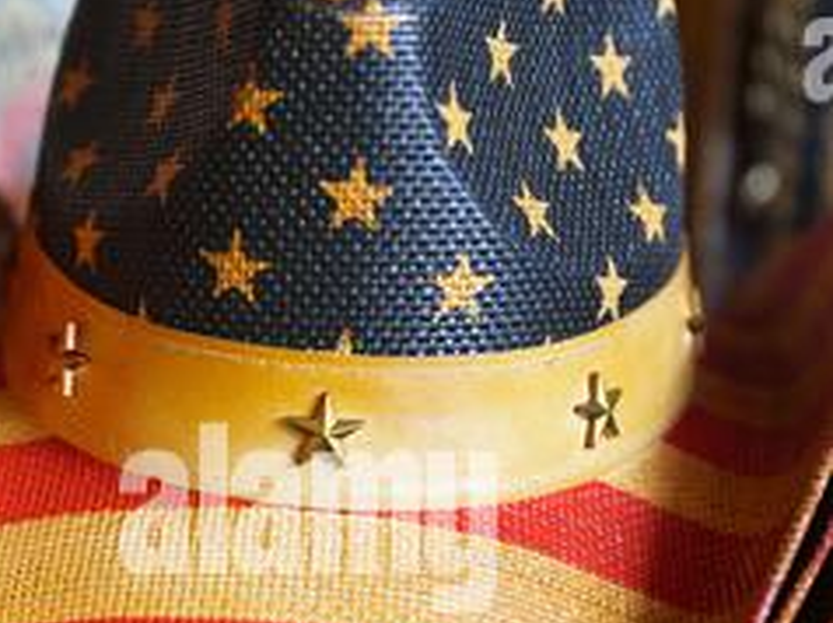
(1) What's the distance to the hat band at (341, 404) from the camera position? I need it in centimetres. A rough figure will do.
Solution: 78 cm.
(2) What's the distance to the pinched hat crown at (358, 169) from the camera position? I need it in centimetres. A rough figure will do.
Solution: 77 cm.
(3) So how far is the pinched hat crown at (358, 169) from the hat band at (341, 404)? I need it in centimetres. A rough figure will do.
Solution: 6 cm.
